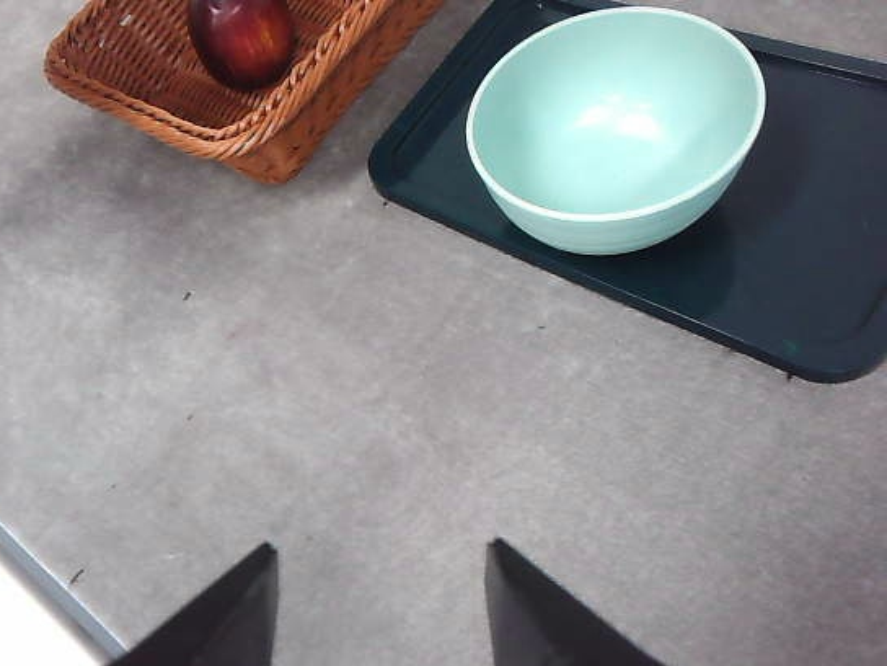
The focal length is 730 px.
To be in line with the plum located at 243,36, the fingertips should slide three inches left.
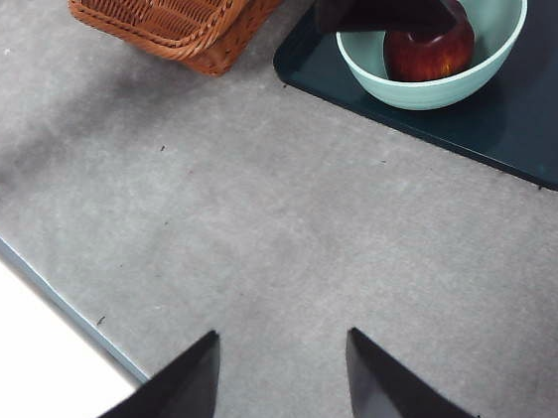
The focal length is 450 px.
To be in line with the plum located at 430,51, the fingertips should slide four inches right.
